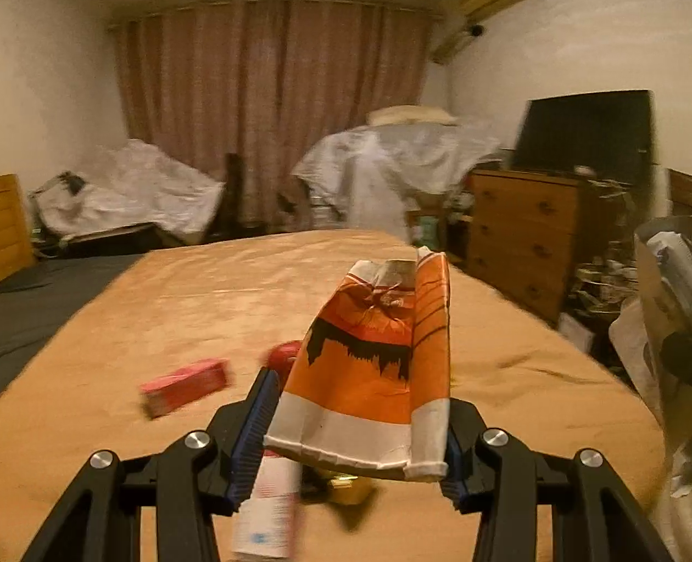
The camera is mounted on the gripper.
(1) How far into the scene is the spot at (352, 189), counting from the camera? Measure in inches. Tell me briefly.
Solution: Along the camera's viewing axis, the spot at (352, 189) is 83.0 in out.
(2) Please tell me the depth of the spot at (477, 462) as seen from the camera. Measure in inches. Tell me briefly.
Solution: The spot at (477, 462) is at a depth of 2.7 in.
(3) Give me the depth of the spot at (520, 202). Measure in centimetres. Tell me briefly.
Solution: The spot at (520, 202) is at a depth of 141.5 cm.
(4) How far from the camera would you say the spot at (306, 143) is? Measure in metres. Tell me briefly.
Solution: In camera coordinates, the spot at (306, 143) has a depth of 2.561 m.
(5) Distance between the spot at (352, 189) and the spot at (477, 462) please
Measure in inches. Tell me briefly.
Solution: Taking depth into account, the spot at (352, 189) and the spot at (477, 462) are 84.0 in apart.
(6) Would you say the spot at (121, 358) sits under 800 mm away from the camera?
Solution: Yes
